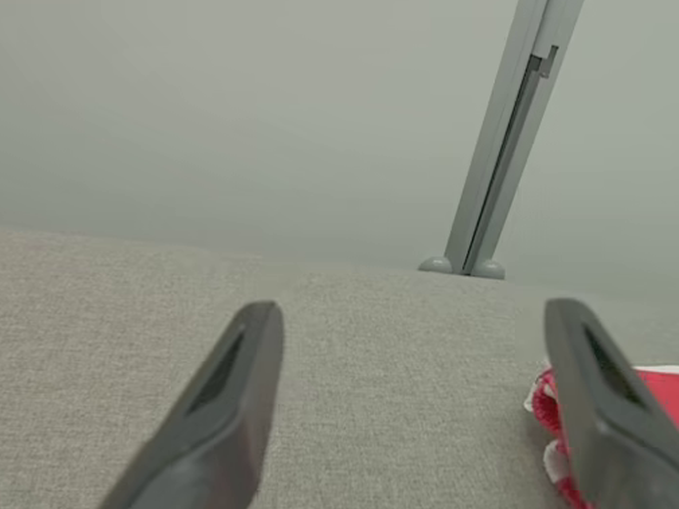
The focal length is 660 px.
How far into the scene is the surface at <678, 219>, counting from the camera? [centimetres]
77.6 cm
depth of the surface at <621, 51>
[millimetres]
672 mm
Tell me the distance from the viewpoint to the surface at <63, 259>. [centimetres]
40.0 cm
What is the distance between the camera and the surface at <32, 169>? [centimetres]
68.3 cm
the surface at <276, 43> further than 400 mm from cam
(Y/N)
Y
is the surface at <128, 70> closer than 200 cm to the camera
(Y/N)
Y
